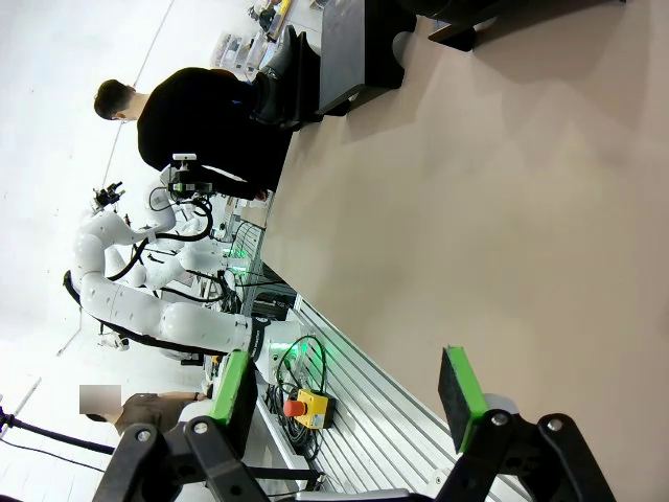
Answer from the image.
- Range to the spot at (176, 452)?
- 9.0 centimeters
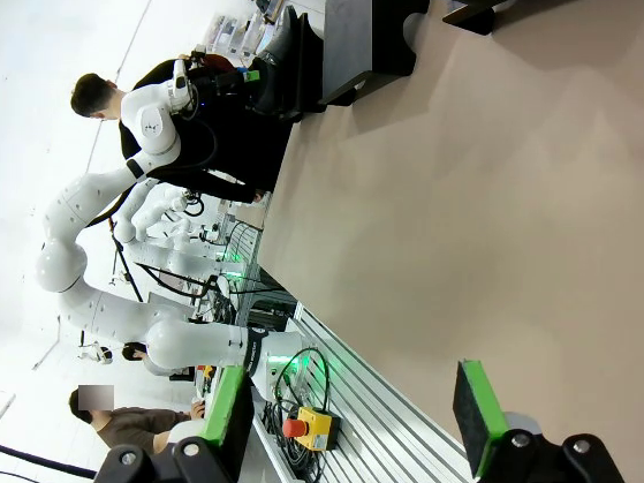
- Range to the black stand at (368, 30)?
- 54.1 centimeters
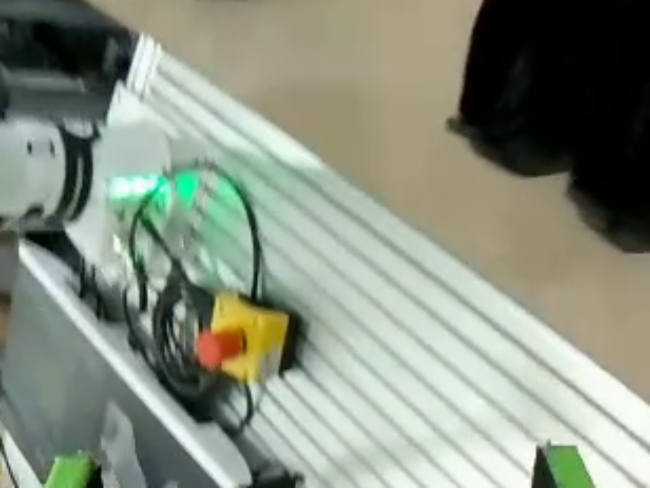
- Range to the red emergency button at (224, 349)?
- 74.8 centimeters
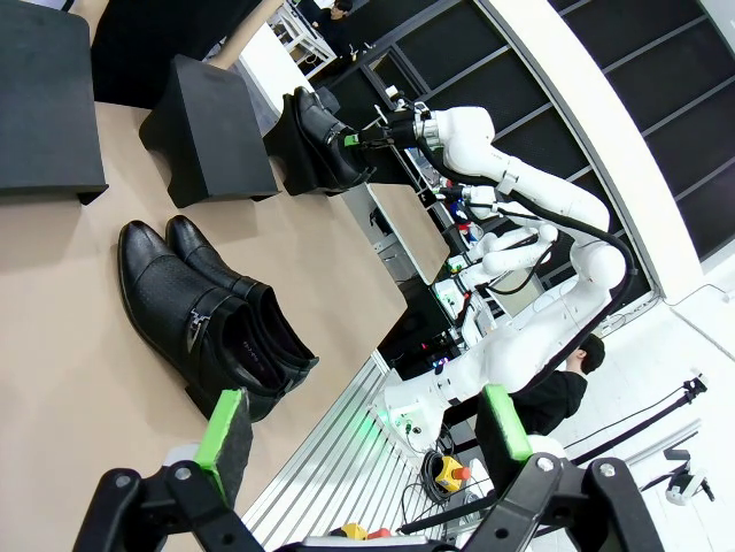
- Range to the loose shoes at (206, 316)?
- 40.2 centimeters
